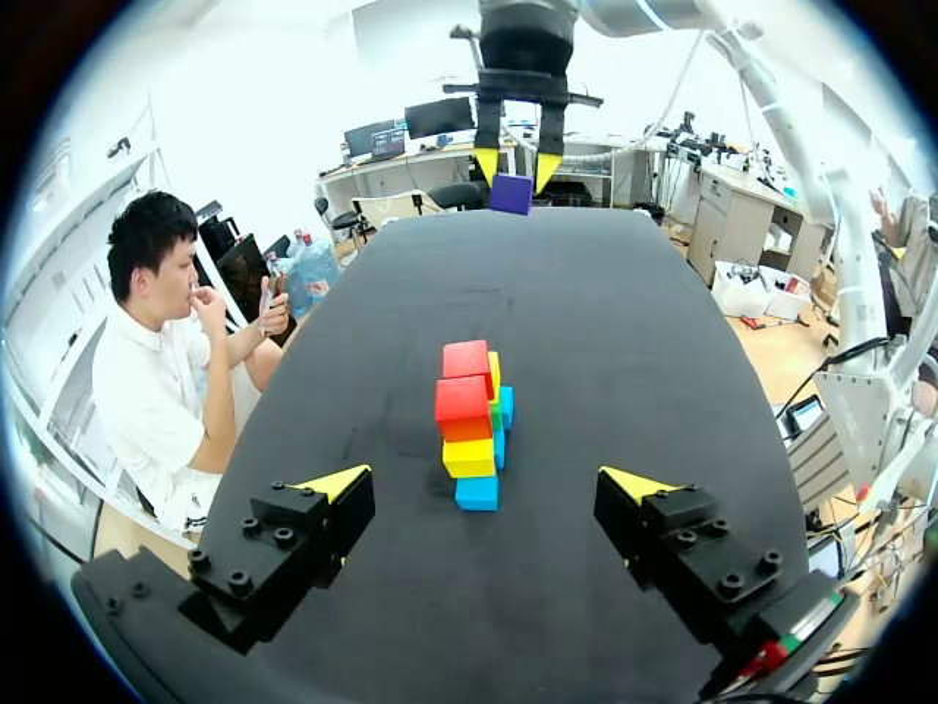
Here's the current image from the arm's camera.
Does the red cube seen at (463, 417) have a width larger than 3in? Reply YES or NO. NO.
